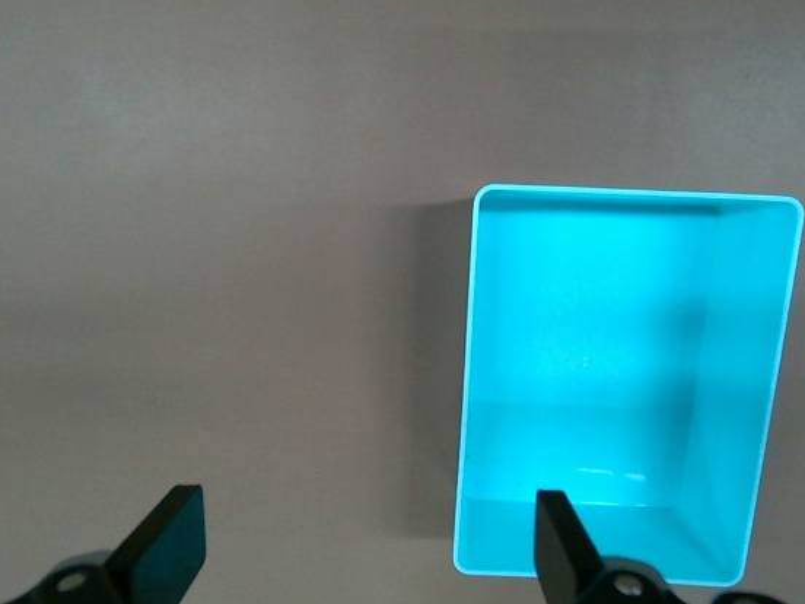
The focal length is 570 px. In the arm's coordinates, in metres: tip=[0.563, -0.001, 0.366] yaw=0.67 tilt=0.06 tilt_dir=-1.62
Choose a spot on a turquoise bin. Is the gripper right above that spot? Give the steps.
Turquoise bin: at (627, 314)
Spot straight below the gripper: (412, 294)
Gap right in the image ≈ 0.200 m
Gap up in the image ≈ -0.020 m
Image right, in the arm's axes = (cos(yaw), sin(yaw)) = (cos(0.67), sin(0.67)) = (0.784, 0.621)
Image up, in the arm's axes = (-sin(yaw), cos(yaw)) = (-0.621, 0.784)
Move = gap right × image right + gap up × image up = 0.200 × (0.784, 0.621) + (-0.020) × (-0.621, 0.784) = (0.169, 0.109) m
Target = tip + move = (0.563, -0.001) + (0.169, 0.109) = (0.732, 0.108) m
Distance to move = √(0.169² + 0.109²) = 0.201 m
Lined up (within 0.02 m)? 0.201 ≥ 0.02, so no
